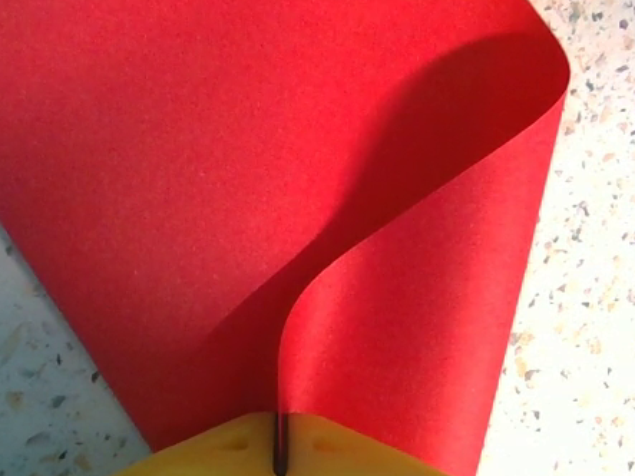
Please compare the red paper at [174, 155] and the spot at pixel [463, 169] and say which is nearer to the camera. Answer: The red paper at [174, 155]
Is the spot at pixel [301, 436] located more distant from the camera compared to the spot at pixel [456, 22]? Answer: No
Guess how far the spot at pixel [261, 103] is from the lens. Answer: Approximately 3.5 in
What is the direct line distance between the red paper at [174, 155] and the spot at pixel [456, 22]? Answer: Approximately 2.3 in
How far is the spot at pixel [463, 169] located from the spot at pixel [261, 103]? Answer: Approximately 1.6 in
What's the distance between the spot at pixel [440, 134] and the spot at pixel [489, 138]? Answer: Approximately 0.4 in
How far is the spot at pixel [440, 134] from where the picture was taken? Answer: Approximately 4.1 in
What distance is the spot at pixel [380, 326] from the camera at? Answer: Approximately 4.0 in
